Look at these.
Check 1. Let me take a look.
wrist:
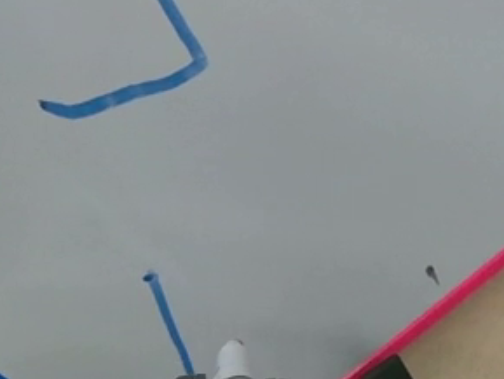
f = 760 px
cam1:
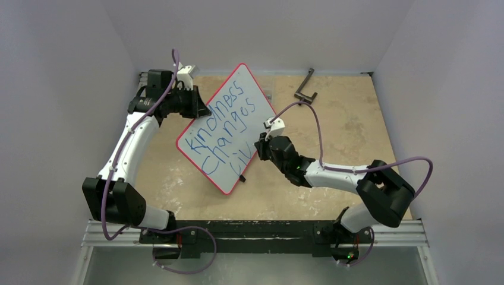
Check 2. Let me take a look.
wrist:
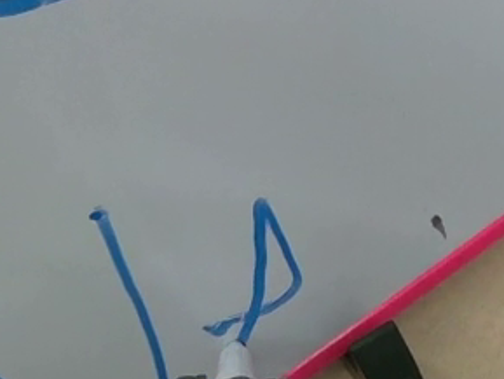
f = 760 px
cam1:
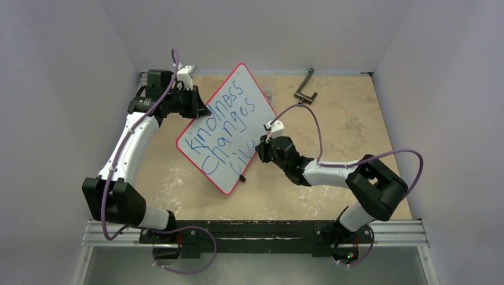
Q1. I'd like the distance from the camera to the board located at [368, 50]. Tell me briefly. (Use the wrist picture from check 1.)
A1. The camera is separated from the board located at [368, 50] by 0.195 m.

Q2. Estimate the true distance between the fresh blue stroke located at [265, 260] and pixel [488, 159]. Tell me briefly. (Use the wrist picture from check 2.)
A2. The 3D distance between the fresh blue stroke located at [265, 260] and pixel [488, 159] comes to 0.061 m.

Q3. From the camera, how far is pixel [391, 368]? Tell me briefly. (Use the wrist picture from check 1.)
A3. From the lens, pixel [391, 368] is about 0.214 m away.

